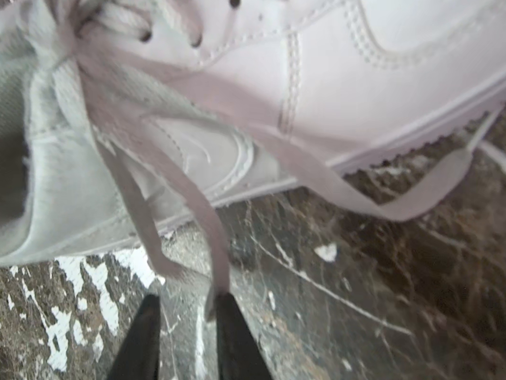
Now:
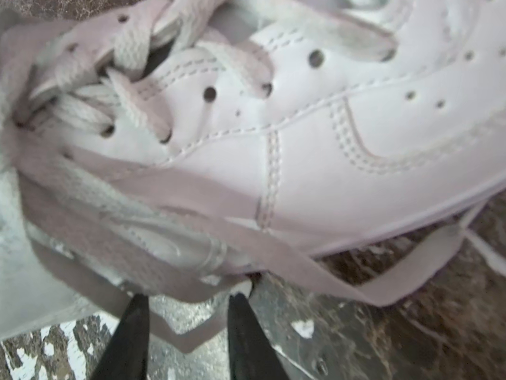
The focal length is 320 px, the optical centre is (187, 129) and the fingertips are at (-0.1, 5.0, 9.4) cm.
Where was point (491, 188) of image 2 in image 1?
[501, 80]
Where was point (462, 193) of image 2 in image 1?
[473, 88]
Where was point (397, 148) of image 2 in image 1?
[408, 41]
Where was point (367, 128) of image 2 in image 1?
[379, 23]
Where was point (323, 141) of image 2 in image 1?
[339, 40]
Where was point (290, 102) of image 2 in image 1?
[307, 2]
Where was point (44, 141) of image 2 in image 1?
[92, 46]
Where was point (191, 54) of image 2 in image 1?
out of view
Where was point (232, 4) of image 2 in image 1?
out of view
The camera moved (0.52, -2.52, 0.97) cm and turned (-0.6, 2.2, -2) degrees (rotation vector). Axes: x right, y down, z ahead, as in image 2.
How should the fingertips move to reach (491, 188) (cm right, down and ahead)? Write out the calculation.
Match in image 1: (501, 80)
Lens distortion: small
Corrected for the turn = (501, 80) rotated by (0.6, -2.2, 2) degrees = (480, 89)
Disparity in y = 89 − 188 = -99 px
Pixels from centre = 89 − 129 = -40 px
Depth = (focal length × move down − pixels from centre × move ahead) / disparity = (320 × (-2.52) − (-40) × 0.97) / (-99) = (-806.4 − (-38.8)) / (-99) = -767.6 / (-99) = 7.8 cm
Right of the camera = (x − centre x) × depth / focal length = (491 − 187) × 7.8 / 320 = 7.4 cm
Down from the camera = (y − centre y) × depth / focal length = (188 − 129) × 7.8 / 320 = 1.4 cm
Offset = (right, down, depth) − fingertips = (7.4, 1.4, 7.8) − (-0.1, 5.0, 9.4) = (7.5, -3.6, -1.6) cm
Is that point where the fingertips would close? no
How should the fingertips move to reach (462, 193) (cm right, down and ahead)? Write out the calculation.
Match in image 1: (473, 88)
Lens distortion: small
Corrected for the turn = (473, 88) rotated by (0.6, -2.2, 2) degrees = (453, 95)
Disparity in y = 95 − 193 = -98 px
Pixels from centre = 95 − 129 = -34 px
Depth = (focal length × move down − pixels from centre × move ahead) / disparity = (320 × (-2.52) − (-34) × 0.97) / (-98) = (-806.4 − (-32.98)) / (-98) = -773.42 / (-98) = 7.9 cm
Right of the camera = (x − centre x) × depth / focal length = (462 − 187) × 7.9 / 320 = 6.8 cm
Down from the camera = (y − centre y) × depth / focal length = (193 − 129) × 7.9 / 320 = 1.6 cm
Offset = (right, down, depth) − fingertips = (6.8, 1.6, 7.9) − (-0.1, 5.0, 9.4) = (6.9, -3.4, -1.5) cm
Is that point where the fingertips would close? no
